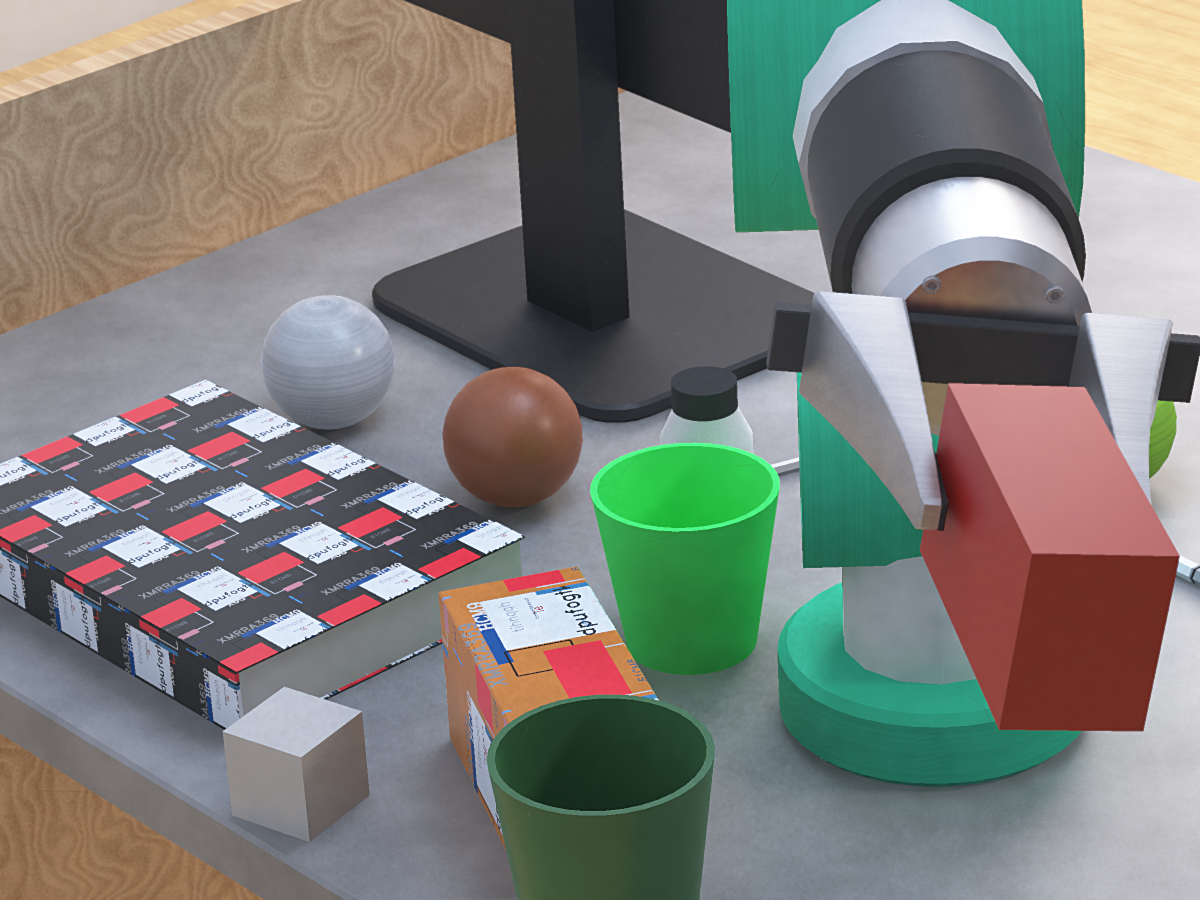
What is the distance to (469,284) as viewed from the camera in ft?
6.401

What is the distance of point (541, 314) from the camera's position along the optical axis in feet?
6.275

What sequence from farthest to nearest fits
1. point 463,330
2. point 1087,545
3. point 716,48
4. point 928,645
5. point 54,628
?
point 463,330 > point 716,48 > point 54,628 > point 928,645 > point 1087,545

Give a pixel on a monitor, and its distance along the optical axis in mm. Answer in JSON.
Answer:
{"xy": [574, 217], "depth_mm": 1869}

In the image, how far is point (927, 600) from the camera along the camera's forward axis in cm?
149.4

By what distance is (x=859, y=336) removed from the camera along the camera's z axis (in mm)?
967

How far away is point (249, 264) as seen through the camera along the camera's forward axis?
201.4cm

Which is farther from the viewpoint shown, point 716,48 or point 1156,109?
point 1156,109

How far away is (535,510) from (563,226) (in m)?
0.201

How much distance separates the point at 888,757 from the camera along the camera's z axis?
1.500 m

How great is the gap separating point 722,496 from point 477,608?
160 millimetres

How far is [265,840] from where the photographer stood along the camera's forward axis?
1.495 m

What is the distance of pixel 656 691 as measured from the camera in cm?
158.5

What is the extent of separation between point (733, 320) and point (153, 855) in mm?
548

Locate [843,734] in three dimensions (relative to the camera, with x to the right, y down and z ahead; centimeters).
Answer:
(10.1, 11.7, 150.7)

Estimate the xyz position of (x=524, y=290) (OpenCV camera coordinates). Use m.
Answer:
(-0.040, -0.085, 1.941)

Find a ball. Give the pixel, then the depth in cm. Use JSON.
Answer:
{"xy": [327, 362], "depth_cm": 178.6}

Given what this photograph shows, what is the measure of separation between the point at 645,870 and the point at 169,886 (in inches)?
36.60

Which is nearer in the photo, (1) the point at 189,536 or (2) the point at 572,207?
(1) the point at 189,536
